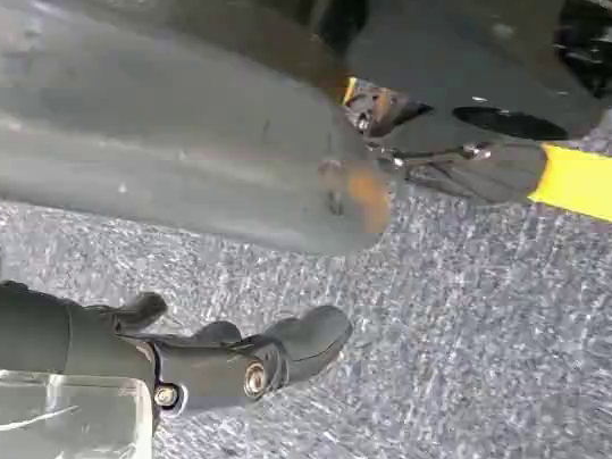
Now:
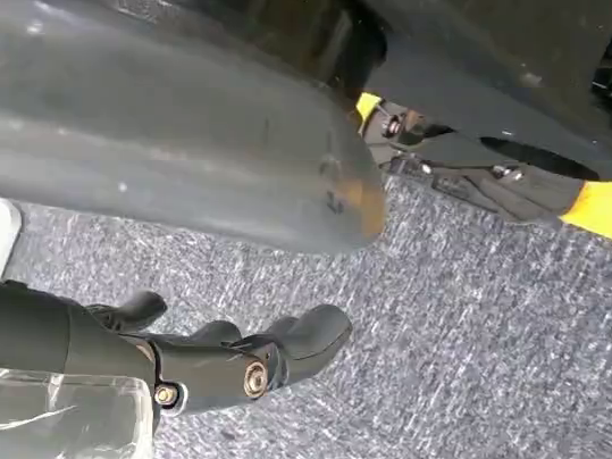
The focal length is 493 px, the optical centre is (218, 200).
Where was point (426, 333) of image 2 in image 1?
[414, 323]
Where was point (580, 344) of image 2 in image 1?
[562, 317]
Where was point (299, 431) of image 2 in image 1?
[299, 437]
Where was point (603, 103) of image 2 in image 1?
[565, 61]
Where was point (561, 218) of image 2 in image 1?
[530, 197]
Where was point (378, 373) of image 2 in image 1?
[372, 368]
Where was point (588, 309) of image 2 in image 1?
[565, 282]
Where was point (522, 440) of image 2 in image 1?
[518, 417]
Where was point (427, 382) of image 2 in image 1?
[421, 372]
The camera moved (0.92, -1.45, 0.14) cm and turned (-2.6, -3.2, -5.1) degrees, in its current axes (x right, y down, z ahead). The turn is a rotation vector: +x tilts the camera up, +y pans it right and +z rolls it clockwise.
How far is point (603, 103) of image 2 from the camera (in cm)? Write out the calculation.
In image 1: (565, 61)
Lens distortion: small
With the camera's turn undone = (565, 61) rotated by (2.6, 3.2, 5.1) degrees = (626, 65)
Disparity in y = 65 − 103 = -38 px
Pixels from centre = 65 − 200 = -135 px
Depth = (focal length × move down − pixels from centre × move ahead) ÷ disparity = (493 × (-1.45) − (-135) × 0.14) ÷ (-38) = (-714.85 − (-18.9)) ÷ (-38) = -695.95 ÷ (-38) = 18.3 cm
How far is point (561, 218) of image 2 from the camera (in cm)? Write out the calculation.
In image 1: (530, 197)
Lens distortion: small
With the camera's turn undone = (530, 197) rotated by (2.6, 3.2, 5.1) degrees = (570, 204)
Disparity in y = 204 − 218 = -14 px
Pixels from centre = 204 − 200 = 4 px
Depth = (focal length × move down − pixels from centre × move ahead) ÷ disparity = (493 × (-1.45) − 4 × 0.14) ÷ (-14) = (-714.85 − 0.56) ÷ (-14) = -715.41 ÷ (-14) = 51.1 cm
